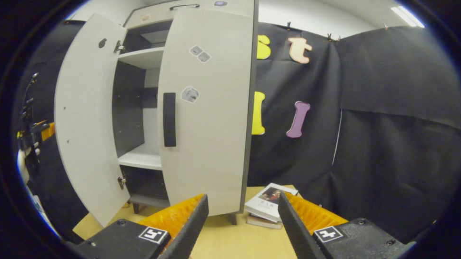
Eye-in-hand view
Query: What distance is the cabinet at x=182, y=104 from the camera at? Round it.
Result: Approximately 40 cm.
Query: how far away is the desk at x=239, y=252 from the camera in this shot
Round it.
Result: Approximately 39 cm.
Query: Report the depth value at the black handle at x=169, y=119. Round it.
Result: Approximately 38 cm.
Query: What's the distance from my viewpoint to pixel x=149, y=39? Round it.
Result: Approximately 54 cm.
